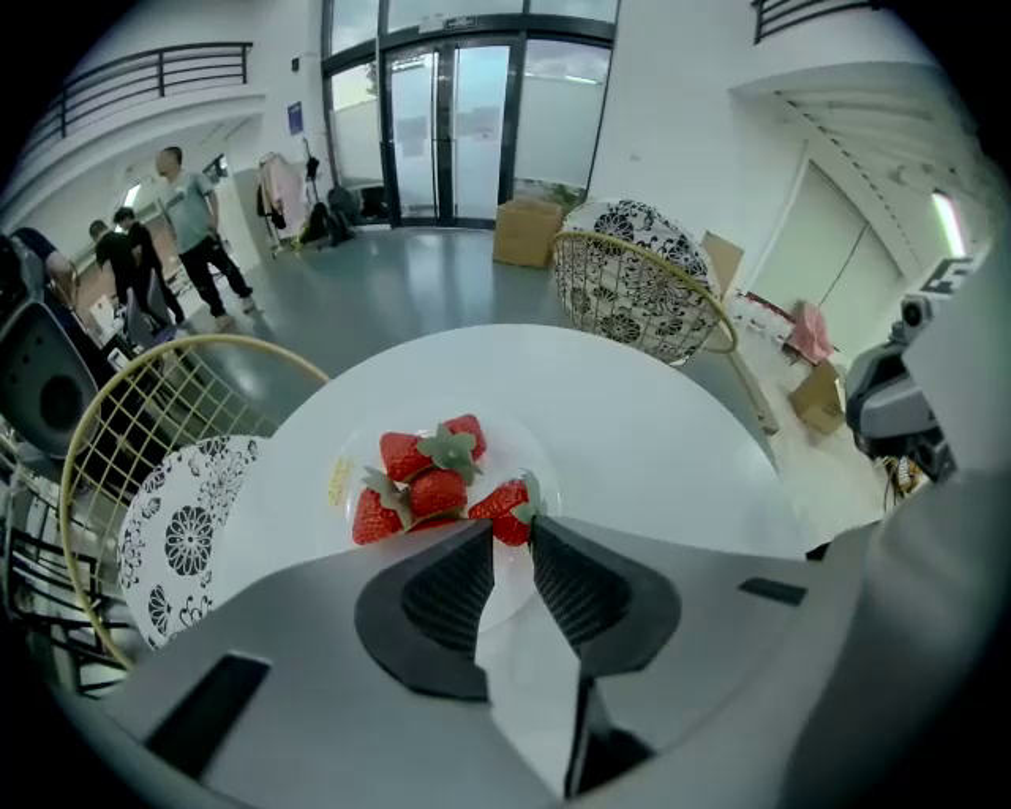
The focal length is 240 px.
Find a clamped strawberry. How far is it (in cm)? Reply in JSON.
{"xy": [511, 506], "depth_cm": 9.9}
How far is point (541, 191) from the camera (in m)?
2.371
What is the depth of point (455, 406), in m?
0.183
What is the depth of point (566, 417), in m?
0.189
